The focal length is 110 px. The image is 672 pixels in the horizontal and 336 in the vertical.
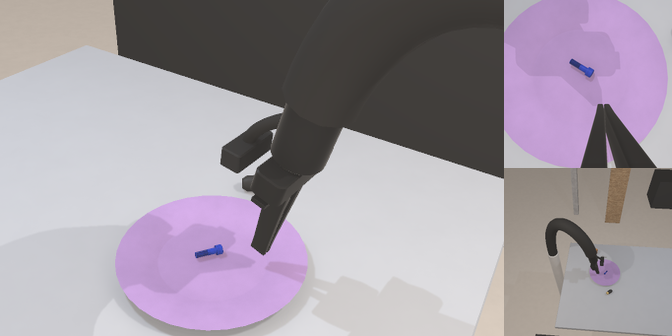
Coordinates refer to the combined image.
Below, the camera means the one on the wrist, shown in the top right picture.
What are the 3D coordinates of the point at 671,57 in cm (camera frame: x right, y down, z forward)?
(12.3, -3.9, 15.3)

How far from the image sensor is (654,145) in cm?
14.2

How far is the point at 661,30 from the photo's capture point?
0.517 feet

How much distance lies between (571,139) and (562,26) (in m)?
0.154

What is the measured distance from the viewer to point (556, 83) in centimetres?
15.4

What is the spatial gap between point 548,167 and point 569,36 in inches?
7.09

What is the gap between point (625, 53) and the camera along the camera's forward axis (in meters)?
0.152

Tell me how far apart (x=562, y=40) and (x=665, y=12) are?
16.2cm

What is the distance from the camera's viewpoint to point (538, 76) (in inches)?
6.14

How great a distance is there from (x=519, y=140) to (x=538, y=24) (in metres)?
0.154

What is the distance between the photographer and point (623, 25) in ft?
0.491

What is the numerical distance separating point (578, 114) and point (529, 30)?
13.4cm

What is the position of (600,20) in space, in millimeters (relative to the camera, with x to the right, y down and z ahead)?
(18, -90, 154)

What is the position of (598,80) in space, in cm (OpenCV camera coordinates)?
(1.4, -0.5, 15.1)

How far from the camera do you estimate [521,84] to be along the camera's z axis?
0.496 ft

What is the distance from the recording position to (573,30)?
0.160m

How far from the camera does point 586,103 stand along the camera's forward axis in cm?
14.9
